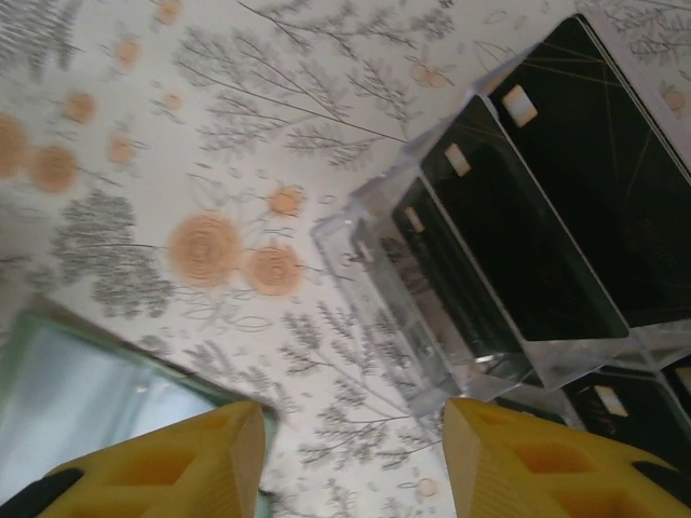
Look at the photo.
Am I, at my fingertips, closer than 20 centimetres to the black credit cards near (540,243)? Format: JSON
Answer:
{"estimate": true}
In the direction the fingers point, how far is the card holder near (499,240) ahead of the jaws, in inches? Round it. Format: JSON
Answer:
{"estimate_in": 3}
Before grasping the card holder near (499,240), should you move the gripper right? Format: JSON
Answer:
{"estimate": true}
